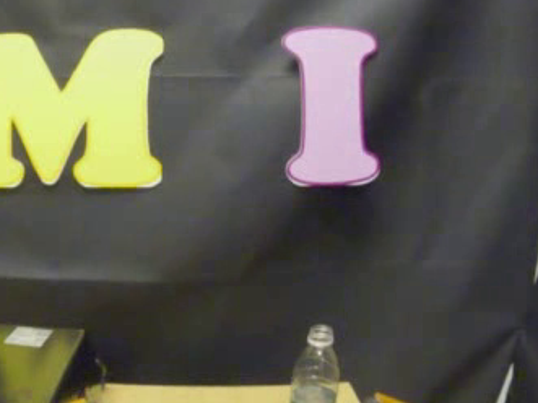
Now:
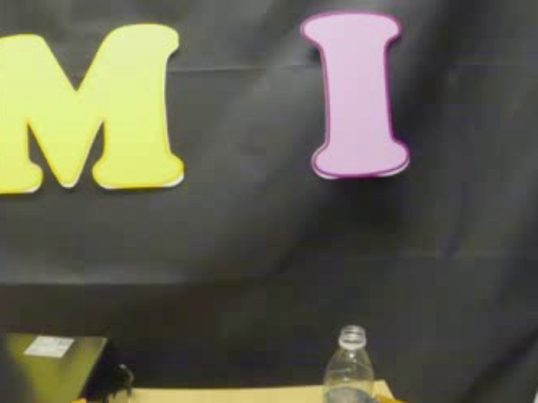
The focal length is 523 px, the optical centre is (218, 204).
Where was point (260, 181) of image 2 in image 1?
[235, 186]
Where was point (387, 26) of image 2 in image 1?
[365, 42]
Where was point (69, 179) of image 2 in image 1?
[50, 176]
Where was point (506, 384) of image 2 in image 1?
[467, 390]
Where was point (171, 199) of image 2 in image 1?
[148, 199]
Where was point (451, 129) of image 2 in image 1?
[421, 142]
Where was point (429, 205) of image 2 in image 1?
[398, 215]
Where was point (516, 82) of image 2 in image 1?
[486, 99]
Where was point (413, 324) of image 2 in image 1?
[379, 328]
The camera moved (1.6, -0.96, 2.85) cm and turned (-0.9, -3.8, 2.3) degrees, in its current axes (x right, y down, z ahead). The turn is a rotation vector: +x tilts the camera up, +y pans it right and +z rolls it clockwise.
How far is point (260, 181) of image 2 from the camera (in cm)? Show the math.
Same point in image 1: (235, 186)
Lens distortion: small
With the camera's turn undone = (235, 186) rotated by (0.9, 3.8, -2.3) degrees = (269, 176)
Shift in x = 269 - 260 = 9 px, too small to triangulate
Depth by eye: about 84.8 cm
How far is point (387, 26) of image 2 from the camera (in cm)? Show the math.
Same point in image 1: (365, 42)
Lens distortion: too large to triangulate
Depth by eye: about 80.0 cm
